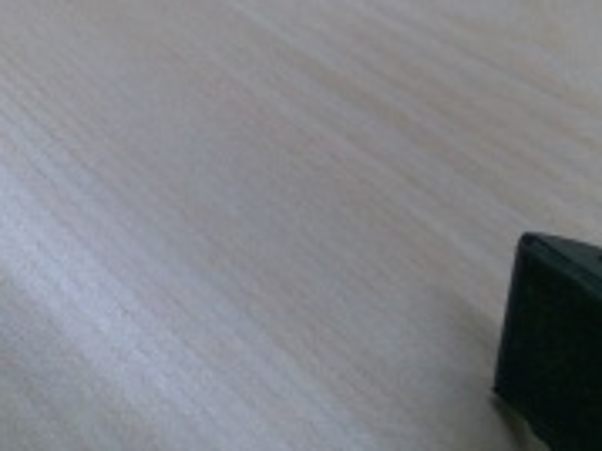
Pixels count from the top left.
Point (x=556, y=348) is how far from point (x=267, y=425)?
A) 0.039 m B) 0.026 m C) 0.018 m
A)
Estimate the distance that separates point (x=72, y=284) and point (x=374, y=223).
A) 0.095 m B) 0.049 m
B)
From this vantage point, how far off is point (x=556, y=348)?
A) 0.052 m B) 0.088 m
B)
Is point (x=374, y=223) out past 0.18 m from the camera?
A) No B) Yes
A)
How far is point (x=314, y=68) from where the picture was taken?
A) 0.134 m B) 0.095 m C) 0.067 m
A)
What distance is point (x=220, y=95) from the camera at?
A) 0.128 m B) 0.271 m
A)
